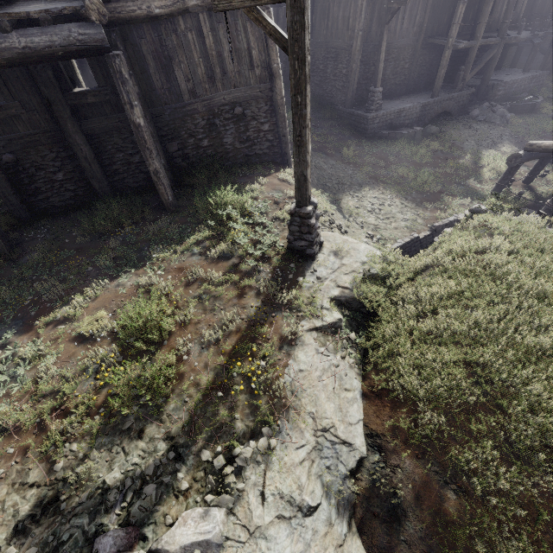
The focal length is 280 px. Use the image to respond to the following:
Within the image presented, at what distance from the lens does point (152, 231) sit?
8203mm

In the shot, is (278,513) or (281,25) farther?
(281,25)

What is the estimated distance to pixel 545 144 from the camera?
11.2 m

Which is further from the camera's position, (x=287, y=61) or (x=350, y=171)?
(x=287, y=61)

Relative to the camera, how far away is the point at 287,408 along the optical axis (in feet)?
14.3

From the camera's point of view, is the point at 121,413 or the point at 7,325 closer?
the point at 121,413

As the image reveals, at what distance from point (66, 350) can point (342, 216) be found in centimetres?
992

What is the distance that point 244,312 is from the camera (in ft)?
18.4

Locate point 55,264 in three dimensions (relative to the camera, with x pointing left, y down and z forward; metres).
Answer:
(5.91, -0.31, 7.40)

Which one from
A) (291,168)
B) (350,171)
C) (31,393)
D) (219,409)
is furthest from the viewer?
(350,171)

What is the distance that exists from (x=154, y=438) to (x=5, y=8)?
9553 millimetres

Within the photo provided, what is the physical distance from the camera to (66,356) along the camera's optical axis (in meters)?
5.21

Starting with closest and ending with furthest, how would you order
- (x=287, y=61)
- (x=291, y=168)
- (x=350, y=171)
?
(x=291, y=168), (x=350, y=171), (x=287, y=61)

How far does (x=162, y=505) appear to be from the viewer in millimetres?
3469

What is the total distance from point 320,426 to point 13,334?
20.6 ft

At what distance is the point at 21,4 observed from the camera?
6.36 meters

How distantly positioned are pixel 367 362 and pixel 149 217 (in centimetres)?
744

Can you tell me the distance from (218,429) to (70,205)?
976 centimetres

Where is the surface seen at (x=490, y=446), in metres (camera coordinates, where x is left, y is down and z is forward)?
(-2.69, 2.13, 3.48)

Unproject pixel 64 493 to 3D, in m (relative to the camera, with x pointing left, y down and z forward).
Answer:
(2.77, 2.83, 3.61)

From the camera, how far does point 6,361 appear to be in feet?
16.8

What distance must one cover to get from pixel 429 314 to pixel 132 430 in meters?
5.29

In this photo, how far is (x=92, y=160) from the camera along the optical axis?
895cm
